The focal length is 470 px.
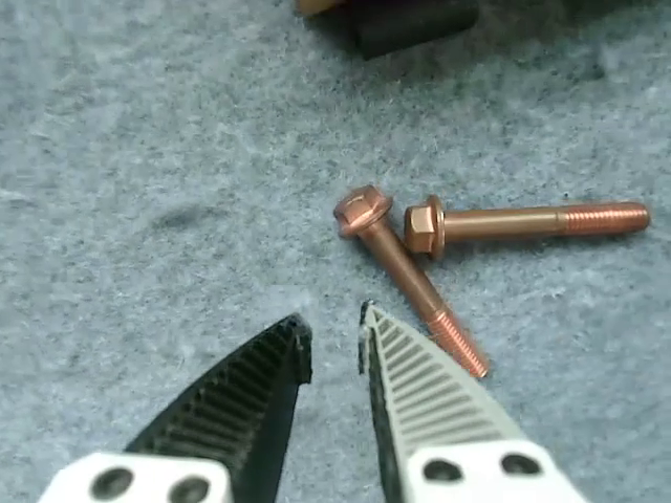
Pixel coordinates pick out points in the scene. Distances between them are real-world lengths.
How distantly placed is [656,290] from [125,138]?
0.184 meters

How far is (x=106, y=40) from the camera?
15.5cm

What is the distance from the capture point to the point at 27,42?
157 mm

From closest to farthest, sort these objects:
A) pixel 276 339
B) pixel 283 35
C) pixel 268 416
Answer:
pixel 268 416
pixel 276 339
pixel 283 35

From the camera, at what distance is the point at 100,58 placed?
6.15 inches

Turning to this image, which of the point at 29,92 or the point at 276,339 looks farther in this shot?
the point at 29,92

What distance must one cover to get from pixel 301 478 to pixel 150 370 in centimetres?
6.8

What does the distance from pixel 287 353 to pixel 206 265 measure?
0.206 feet

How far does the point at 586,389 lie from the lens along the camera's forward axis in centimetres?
16.4

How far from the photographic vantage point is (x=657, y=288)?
0.156 metres

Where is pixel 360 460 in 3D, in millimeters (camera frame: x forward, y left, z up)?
(173, -9, -76)

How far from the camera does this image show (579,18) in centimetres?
14.5

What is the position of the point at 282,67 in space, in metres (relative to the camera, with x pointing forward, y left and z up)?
(0.153, 0.017, 0.060)

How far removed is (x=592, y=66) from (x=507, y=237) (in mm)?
59

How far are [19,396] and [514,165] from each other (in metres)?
0.196

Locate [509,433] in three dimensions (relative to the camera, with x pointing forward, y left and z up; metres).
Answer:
(0.086, -0.031, -0.033)

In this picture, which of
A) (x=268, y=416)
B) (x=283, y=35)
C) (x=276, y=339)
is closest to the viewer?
(x=268, y=416)

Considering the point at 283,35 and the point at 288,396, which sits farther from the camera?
the point at 283,35

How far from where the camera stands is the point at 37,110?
0.525 ft

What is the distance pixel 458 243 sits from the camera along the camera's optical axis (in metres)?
0.158

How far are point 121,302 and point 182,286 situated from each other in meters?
0.023

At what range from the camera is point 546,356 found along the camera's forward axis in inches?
6.40

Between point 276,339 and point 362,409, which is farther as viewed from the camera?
point 362,409
